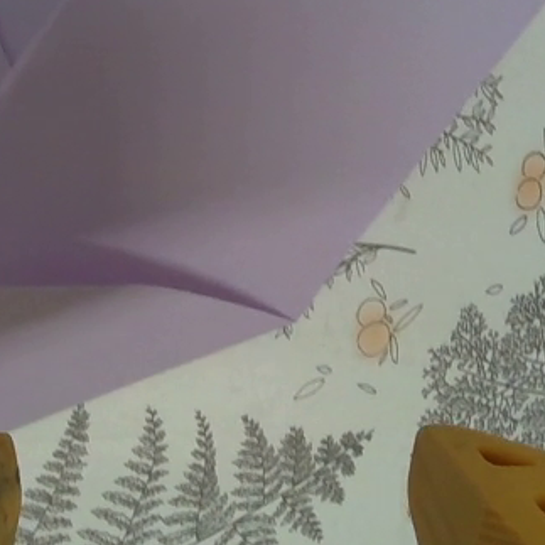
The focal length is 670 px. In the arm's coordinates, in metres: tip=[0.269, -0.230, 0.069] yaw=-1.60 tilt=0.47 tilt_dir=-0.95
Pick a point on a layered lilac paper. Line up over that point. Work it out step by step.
Layered lilac paper: at (157, 46)
Spot straight below the gripper: (113, 330)
Error right in the image ~ 0.011 m
Error up in the image ~ 0.061 m
Image right, in the arm's axes = (cos(yaw), sin(yaw)) = (cos(-1.60), sin(-1.60)) = (-0.029, -1.000)
Image up, in the arm's axes = (-sin(yaw), cos(yaw)) = (1.000, -0.029)
Move = error right * image right + error up * image up = 0.011 * (-0.029, -1.000) + 0.061 * (1.000, -0.029) = (0.061, -0.013) m
New position = tip + move = (0.269, -0.230) + (0.061, -0.013) = (0.330, -0.243) m
Distance to move = sqrt(0.061**2 + (-0.013)**2) = 0.062 m
Lined up before the move (within 0.02 m)? 0.062 >= 0.02, so no
